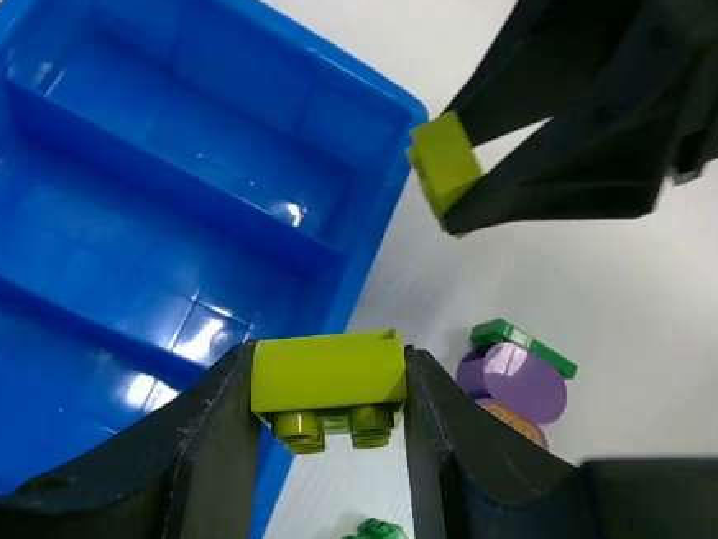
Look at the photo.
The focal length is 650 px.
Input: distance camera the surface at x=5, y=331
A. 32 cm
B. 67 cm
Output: A
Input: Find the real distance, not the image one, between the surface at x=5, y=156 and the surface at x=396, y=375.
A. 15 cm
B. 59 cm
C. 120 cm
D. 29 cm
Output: D
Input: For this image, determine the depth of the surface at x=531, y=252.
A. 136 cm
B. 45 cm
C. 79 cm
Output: B
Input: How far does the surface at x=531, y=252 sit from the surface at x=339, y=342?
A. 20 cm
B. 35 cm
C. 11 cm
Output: B
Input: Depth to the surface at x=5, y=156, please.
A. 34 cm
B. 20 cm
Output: A
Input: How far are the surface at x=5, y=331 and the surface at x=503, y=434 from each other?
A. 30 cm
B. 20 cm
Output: A
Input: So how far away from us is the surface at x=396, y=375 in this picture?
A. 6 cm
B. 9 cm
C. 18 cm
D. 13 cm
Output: D
